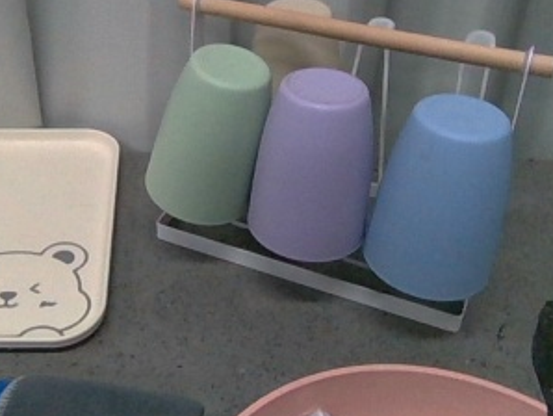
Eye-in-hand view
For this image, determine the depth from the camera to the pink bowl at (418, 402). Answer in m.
0.356 m
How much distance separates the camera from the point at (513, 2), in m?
0.666 m
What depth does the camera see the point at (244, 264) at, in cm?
55.6 cm
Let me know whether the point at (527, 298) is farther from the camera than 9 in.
yes
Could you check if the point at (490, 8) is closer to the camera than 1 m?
yes
